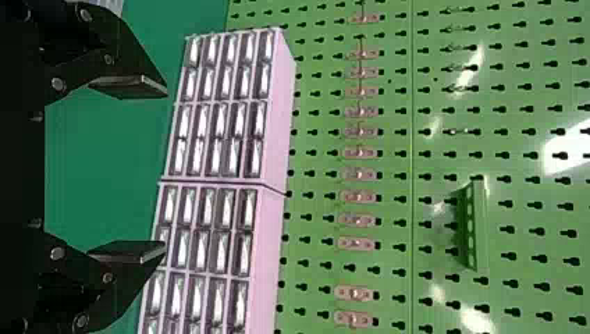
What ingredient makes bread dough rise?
Usually yeast.
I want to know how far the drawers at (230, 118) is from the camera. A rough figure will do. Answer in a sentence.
In camera coordinates, the drawers at (230, 118) has a depth of 598 mm.
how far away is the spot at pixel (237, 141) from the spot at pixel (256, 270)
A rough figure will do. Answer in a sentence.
Taking depth into account, the spot at pixel (256, 270) and the spot at pixel (237, 141) are 240 mm apart.
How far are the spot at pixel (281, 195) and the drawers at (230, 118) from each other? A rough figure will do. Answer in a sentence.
Taking depth into account, the spot at pixel (281, 195) and the drawers at (230, 118) are 200 mm apart.
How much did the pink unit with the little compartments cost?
Can't tell from a photo.
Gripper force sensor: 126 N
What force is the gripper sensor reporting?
The gripper force sensor reports 126 N.
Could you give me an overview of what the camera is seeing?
A dark two-fingered gripper reaches in from the left, near a pale pink unit with rows of small clear-fronted compartments. Behind it is a green panel full of slots, with a column of small pinkish pieces attached and a green bracket-like piece further right.
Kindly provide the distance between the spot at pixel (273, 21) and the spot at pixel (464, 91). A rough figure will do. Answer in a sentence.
distance from the spot at pixel (273, 21) to the spot at pixel (464, 91) is roughly 513 mm
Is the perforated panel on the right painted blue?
No, the perforated panel is green.
